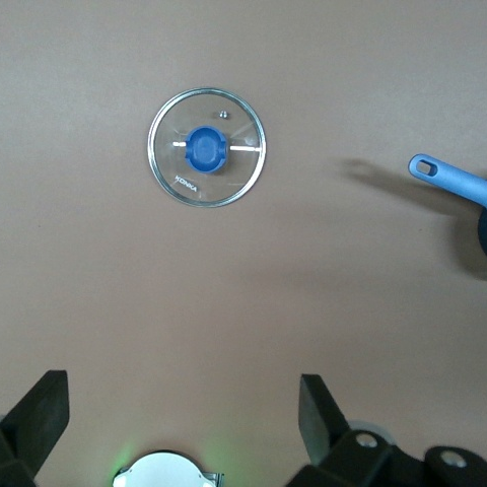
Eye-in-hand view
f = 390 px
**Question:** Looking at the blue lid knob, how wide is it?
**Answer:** Around 5.5 centimetres, I'd say.

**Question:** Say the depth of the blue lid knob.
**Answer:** Roughly 52.5 centimetres.

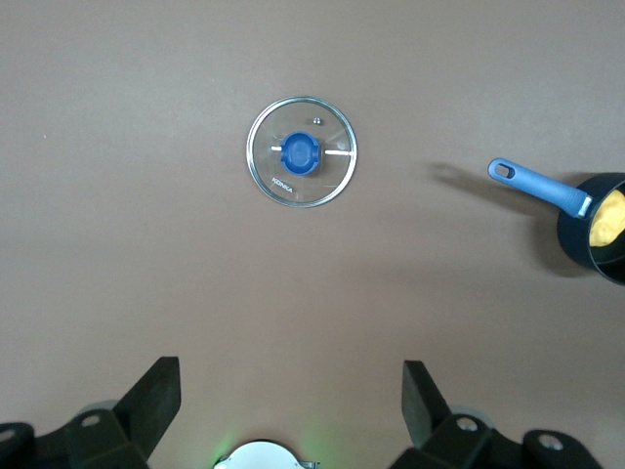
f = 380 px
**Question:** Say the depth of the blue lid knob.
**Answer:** Roughly 54.2 centimetres.

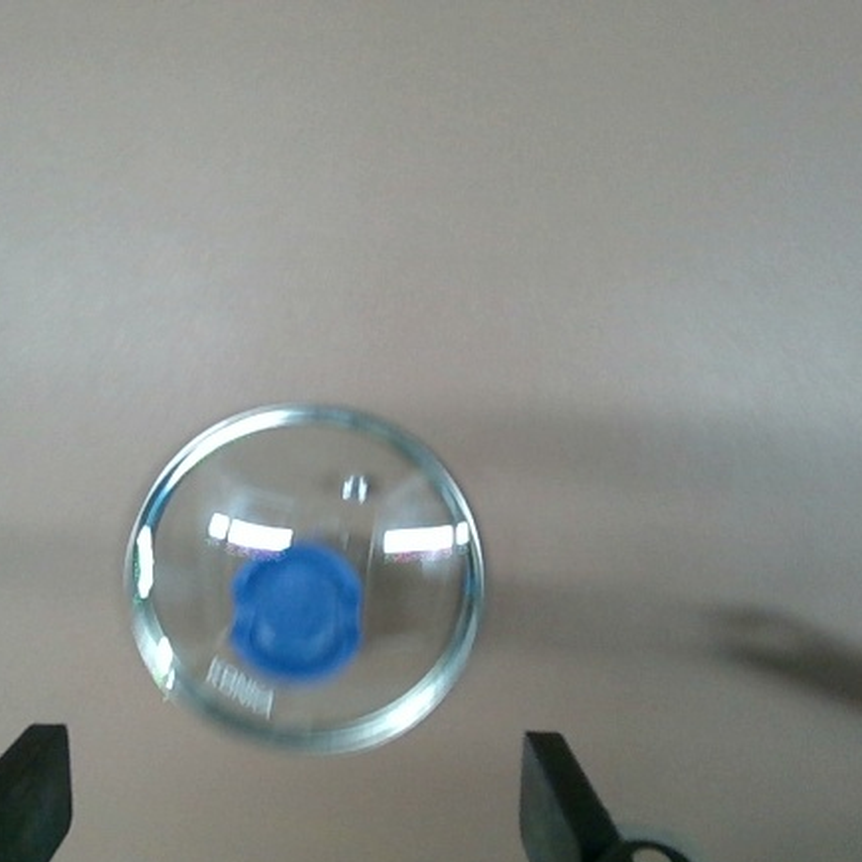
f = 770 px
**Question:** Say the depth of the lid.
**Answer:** Roughly 32.2 centimetres.

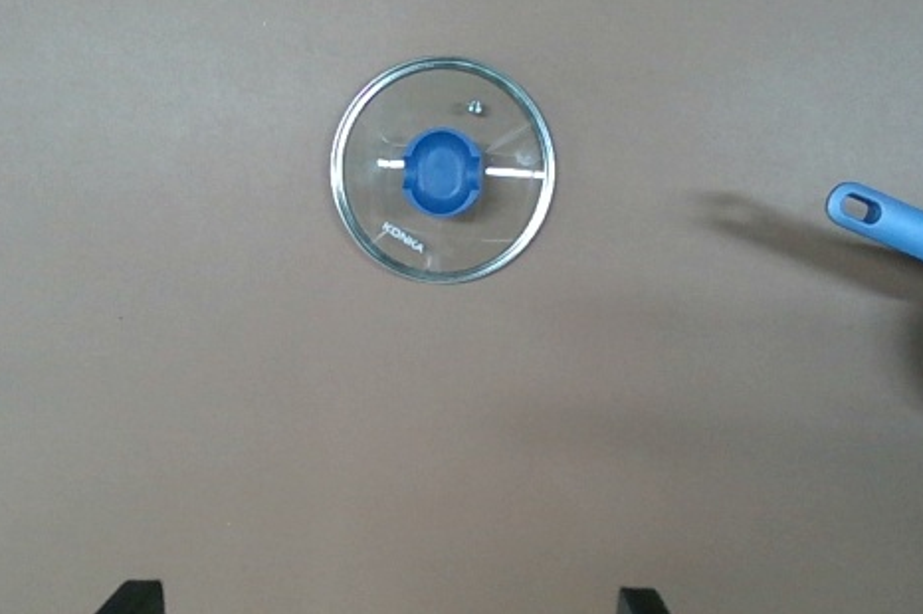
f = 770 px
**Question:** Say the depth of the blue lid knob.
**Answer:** Roughly 54.0 centimetres.

